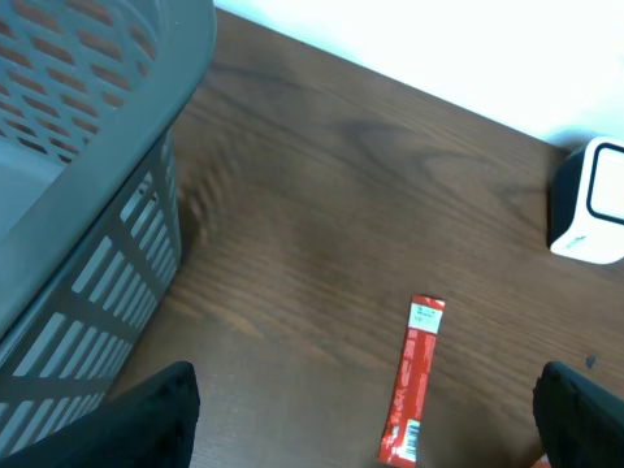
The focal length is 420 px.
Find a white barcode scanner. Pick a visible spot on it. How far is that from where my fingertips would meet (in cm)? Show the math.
Where the fingertips would meet: pixel (362, 383), depth ≈ 9.5 cm
White barcode scanner: pixel (601, 187), depth ≈ 45.4 cm
Forward = object depth − fingertip depth = 45.4 − 9.5 = 35.9 cm
Right of the fingertips ≈ 25.4 cm
Down from the fingertips ≈ -8.4 cm
Straight-line distance = √(forward² + right² + down²) = √(35.9² + 25.4² + (-8.4)²) = 44.8 cm
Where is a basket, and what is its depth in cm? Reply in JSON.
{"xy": [74, 72], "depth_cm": 24.7}
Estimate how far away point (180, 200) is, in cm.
41.5
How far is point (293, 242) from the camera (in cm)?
42.8
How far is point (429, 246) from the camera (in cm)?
46.3
